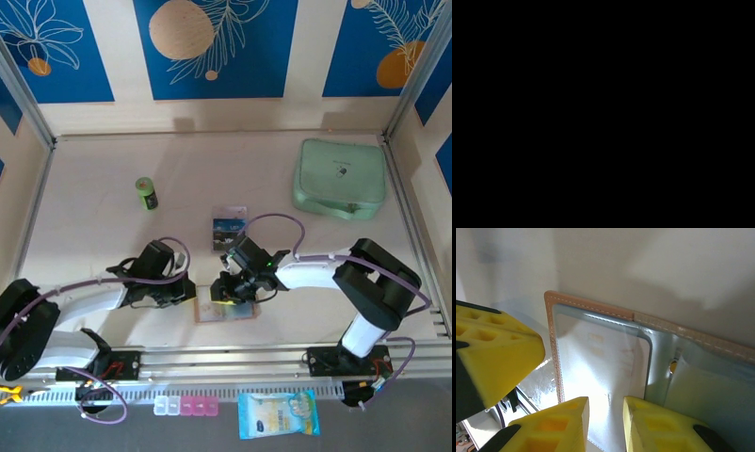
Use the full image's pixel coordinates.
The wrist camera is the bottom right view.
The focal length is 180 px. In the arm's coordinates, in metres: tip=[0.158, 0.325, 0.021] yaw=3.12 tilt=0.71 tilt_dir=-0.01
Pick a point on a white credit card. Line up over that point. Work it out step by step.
White credit card: pixel (605, 363)
Spot straight below the gripper: (617, 396)
Gap right in the image ≈ -0.008 m
Gap up in the image ≈ 0.018 m
Image right, in the arm's axes = (cos(yaw), sin(yaw)) = (cos(3.12), sin(3.12)) = (-1.000, 0.022)
Image up, in the arm's axes = (-sin(yaw), cos(yaw)) = (-0.022, -1.000)
Move = gap right × image right + gap up × image up = -0.008 × (-1.000, 0.022) + 0.018 × (-0.022, -1.000) = (0.008, -0.018) m
Target = tip + move = (0.158, 0.325) + (0.008, -0.018) = (0.166, 0.307) m
Length of the move = √(0.008² + (-0.018)²) = 0.01970 m
Already lined up (within 0.02 m)? 0.01970 < 0.02, so yes
